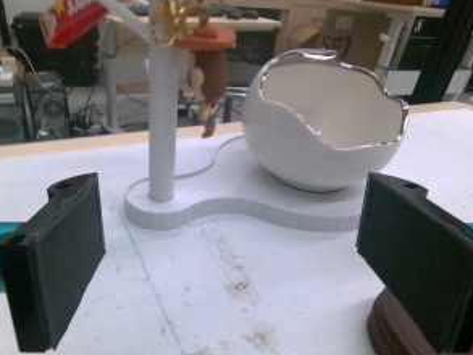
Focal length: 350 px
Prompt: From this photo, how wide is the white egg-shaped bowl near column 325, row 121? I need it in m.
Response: Best guess: 0.126 meters.

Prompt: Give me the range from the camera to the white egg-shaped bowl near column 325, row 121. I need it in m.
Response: It's about 0.363 meters away.

